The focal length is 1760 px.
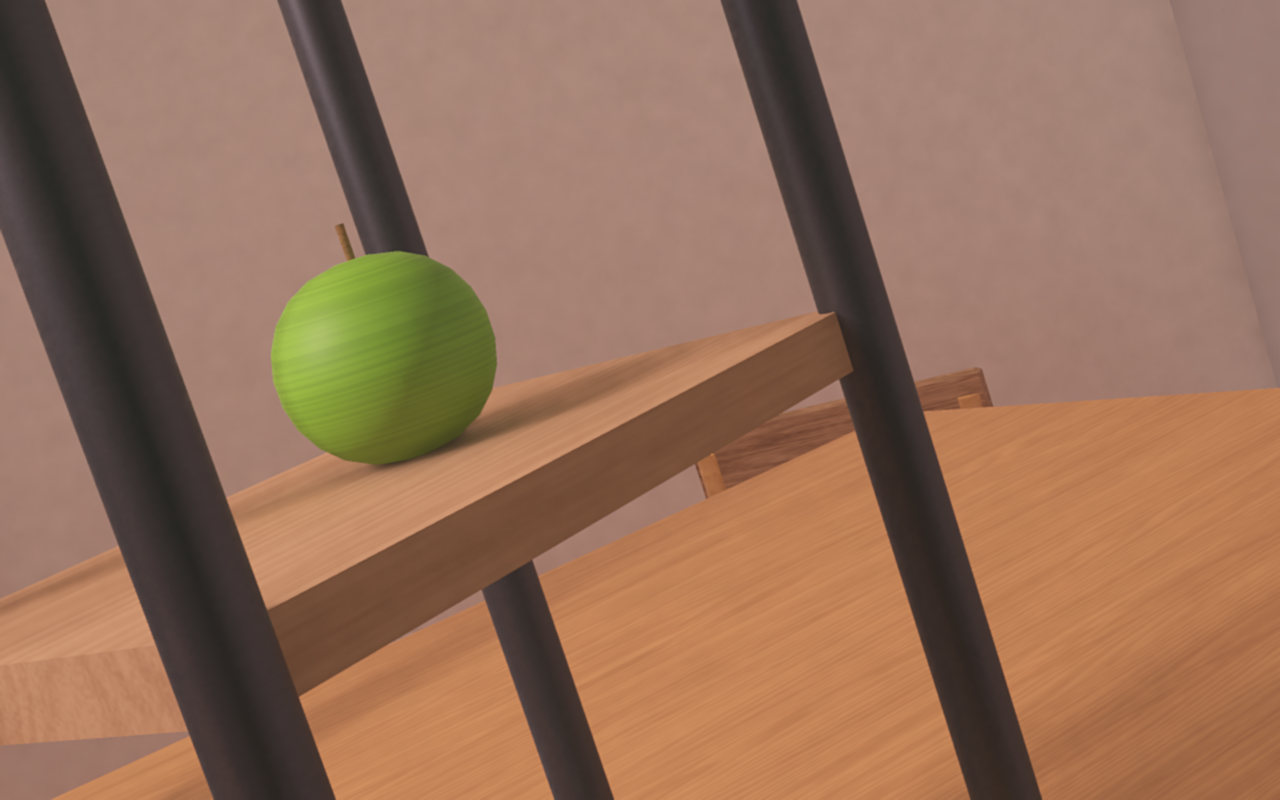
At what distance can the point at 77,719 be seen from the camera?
0.35 m

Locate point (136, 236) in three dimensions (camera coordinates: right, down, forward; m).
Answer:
(-1.012, -0.328, 3.532)

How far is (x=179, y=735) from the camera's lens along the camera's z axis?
358.8 cm

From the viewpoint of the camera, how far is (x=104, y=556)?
1.605 ft

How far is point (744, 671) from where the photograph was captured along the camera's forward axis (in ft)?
3.28

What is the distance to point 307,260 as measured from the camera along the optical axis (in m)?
3.64

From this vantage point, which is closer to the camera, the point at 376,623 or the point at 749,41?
the point at 376,623

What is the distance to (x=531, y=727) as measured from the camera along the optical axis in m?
0.62

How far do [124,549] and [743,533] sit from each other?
1.04 m

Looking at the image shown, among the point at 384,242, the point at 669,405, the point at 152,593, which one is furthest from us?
the point at 384,242

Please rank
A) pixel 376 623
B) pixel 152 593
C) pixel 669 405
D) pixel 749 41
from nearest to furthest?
pixel 152 593 → pixel 376 623 → pixel 669 405 → pixel 749 41

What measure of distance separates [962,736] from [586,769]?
0.16m

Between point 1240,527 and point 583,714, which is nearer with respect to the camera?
point 583,714

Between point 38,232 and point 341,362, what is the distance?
0.512ft

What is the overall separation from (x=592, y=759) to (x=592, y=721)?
381 mm

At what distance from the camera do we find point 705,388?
446 mm

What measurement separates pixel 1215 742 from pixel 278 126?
123.62 inches

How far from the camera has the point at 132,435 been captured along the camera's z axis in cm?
30.5

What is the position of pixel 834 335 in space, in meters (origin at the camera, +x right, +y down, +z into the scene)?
(0.055, -0.018, 0.496)

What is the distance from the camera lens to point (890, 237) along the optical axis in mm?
4038

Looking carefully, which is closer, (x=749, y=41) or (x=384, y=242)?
(x=749, y=41)

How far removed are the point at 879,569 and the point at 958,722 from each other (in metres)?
0.60

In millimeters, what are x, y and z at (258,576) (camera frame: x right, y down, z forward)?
(-81, 37, 372)
